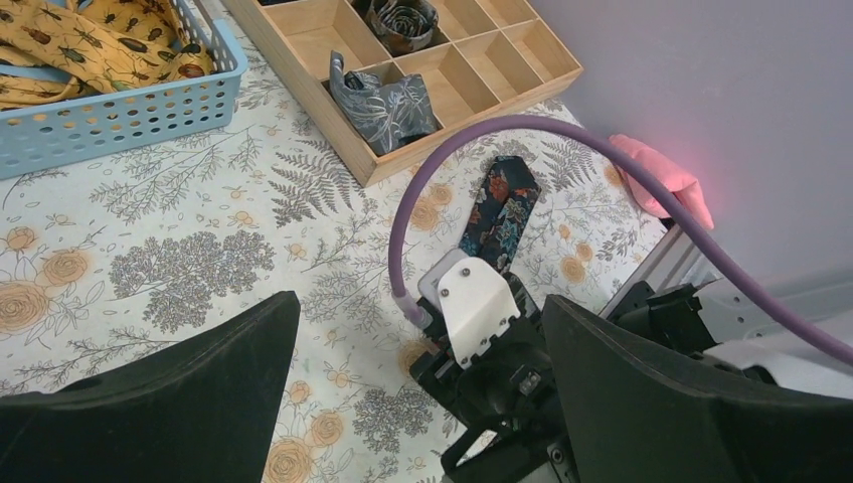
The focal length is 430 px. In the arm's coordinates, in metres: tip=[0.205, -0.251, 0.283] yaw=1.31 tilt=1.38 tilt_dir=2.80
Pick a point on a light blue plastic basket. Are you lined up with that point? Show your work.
Light blue plastic basket: pixel (63, 133)
Going straight down, the gripper lands at: (296, 404)
Gap right in the image ≈ -0.215 m
Gap up in the image ≈ 0.184 m
Image right, in the arm's axes = (cos(yaw), sin(yaw)) = (cos(1.31), sin(1.31)) = (0.258, 0.966)
Image up, in the arm's axes = (-sin(yaw), cos(yaw)) = (-0.966, 0.258)
Move = gap right × image right + gap up × image up = -0.215 × (0.258, 0.966) + 0.184 × (-0.966, 0.258) = (-0.233, -0.160) m
Target = tip + move = (0.205, -0.251) + (-0.233, -0.160) = (-0.028, -0.411) m
Length of the move = √((-0.233)² + (-0.160)²) = 0.283 m
Lined up (within 0.02 m)? 0.283 ≥ 0.02, so no
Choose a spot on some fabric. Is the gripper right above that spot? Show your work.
Fabric: pixel (507, 195)
Going straight down, the gripper lands at: (296, 404)
Gap right in the image ≈ 0.230 m
Gap up in the image ≈ 0.270 m
Image right, in the arm's axes = (cos(yaw), sin(yaw)) = (cos(1.31), sin(1.31)) = (0.258, 0.966)
Image up, in the arm's axes = (-sin(yaw), cos(yaw)) = (-0.966, 0.258)
Move = gap right × image right + gap up × image up = 0.230 × (0.258, 0.966) + 0.270 × (-0.966, 0.258) = (-0.201, 0.292) m
Target = tip + move = (0.205, -0.251) + (-0.201, 0.292) = (0.004, 0.041) m
Length of the move = √((-0.201)² + 0.292²) = 0.354 m
Lined up (within 0.02 m)? 0.354 ≥ 0.02, so no
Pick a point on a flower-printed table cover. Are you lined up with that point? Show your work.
Flower-printed table cover: pixel (158, 233)
Going straight down, the gripper lands at: (296, 404)
Gap right in the image ≈ -0.140 m
Gap up in the image ≈ 0.134 m
Image right, in the arm's axes = (cos(yaw), sin(yaw)) = (cos(1.31), sin(1.31)) = (0.258, 0.966)
Image up, in the arm's axes = (-sin(yaw), cos(yaw)) = (-0.966, 0.258)
Move = gap right × image right + gap up × image up = -0.140 × (0.258, 0.966) + 0.134 × (-0.966, 0.258) = (-0.166, -0.101) m
Target = tip + move = (0.205, -0.251) + (-0.166, -0.101) = (0.039, -0.352) m
Length of the move = √((-0.166)² + (-0.101)²) = 0.194 m
Lined up (within 0.02 m)? 0.194 ≥ 0.02, so no
